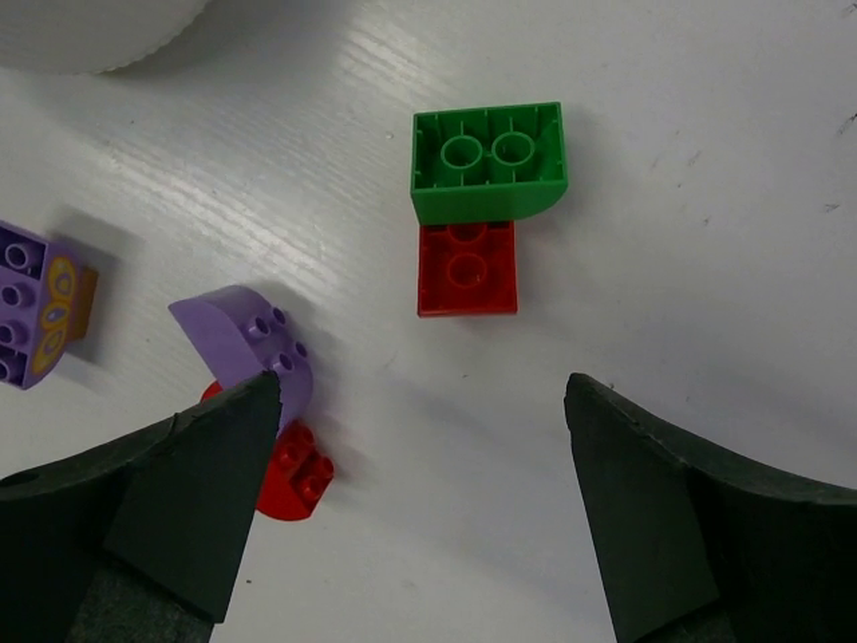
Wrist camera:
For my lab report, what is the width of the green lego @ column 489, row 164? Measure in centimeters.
My estimate is 4.7 cm.

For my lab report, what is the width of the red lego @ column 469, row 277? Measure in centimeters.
My estimate is 3.1 cm.

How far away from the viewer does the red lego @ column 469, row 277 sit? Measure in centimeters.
Its depth is about 17.6 cm.

